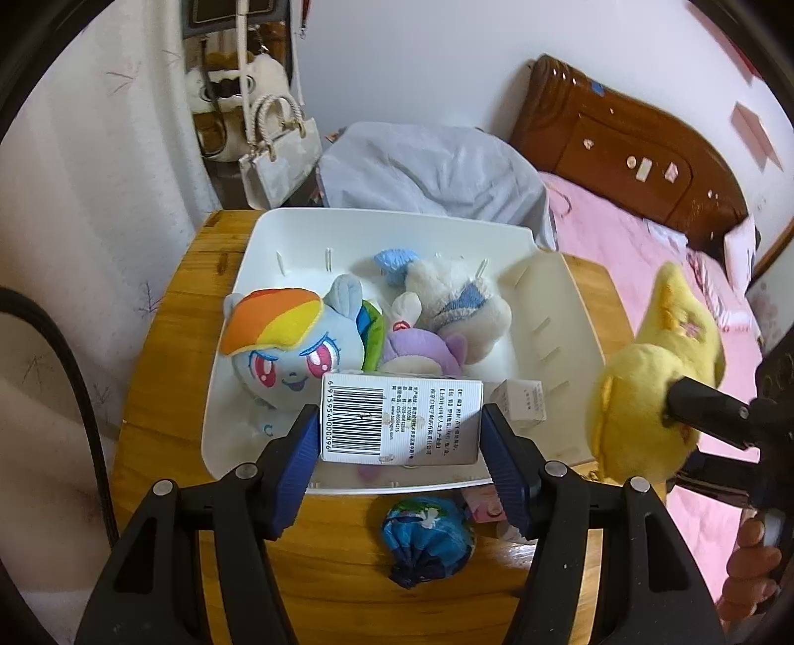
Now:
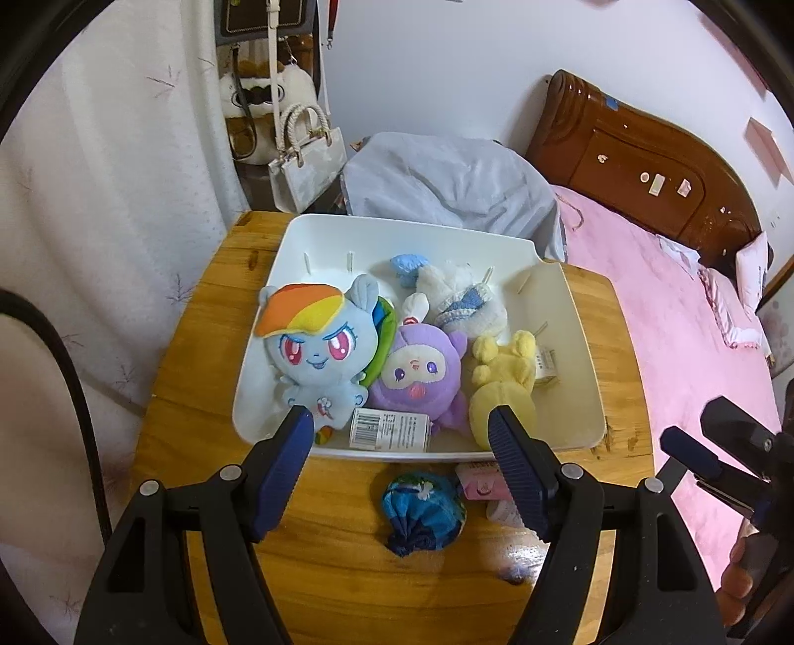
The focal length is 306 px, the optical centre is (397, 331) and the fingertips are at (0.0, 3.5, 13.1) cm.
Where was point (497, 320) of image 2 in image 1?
[501, 319]
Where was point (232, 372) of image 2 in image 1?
[202, 394]
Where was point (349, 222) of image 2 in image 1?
[327, 215]
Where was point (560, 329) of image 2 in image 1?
[565, 324]
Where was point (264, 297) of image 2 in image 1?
[229, 308]
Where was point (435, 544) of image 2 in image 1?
[444, 572]
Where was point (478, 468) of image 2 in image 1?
[486, 488]
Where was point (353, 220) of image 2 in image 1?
[331, 212]
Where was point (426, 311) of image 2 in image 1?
[418, 313]
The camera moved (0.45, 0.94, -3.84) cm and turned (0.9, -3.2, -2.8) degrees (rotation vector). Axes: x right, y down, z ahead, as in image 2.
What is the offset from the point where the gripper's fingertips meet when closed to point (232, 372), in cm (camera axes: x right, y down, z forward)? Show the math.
In image 1: (202, 394)
Lens distortion: too large to triangulate
Depth by eye ≈ 29.4 cm
Right of the camera ≈ -17.9 cm
Down from the camera ≈ 4.4 cm
Offset = (right, down, depth) − fingertips = (-17.9, 4.4, 29.4) − (0.0, 3.5, 13.1) = (-17.9, 0.9, 16.3) cm
Between the fingers? no
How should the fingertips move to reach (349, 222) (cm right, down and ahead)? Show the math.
In image 1: (327, 215)
Lens distortion: small
With the camera's turn undone = (327, 215) rotated by (-0.9, 3.2, 2.8) degrees = (351, 219)
Parallax in y = 219 − 222 = -3 px, too small to triangulate
Depth by eye ≈ 31.4 cm
Right of the camera ≈ -5.2 cm
Down from the camera ≈ -11.8 cm
Offset = (right, down, depth) − fingertips = (-5.2, -11.8, 31.4) − (0.0, 3.5, 13.1) = (-5.2, -15.3, 18.3) cm
Between the fingers? no
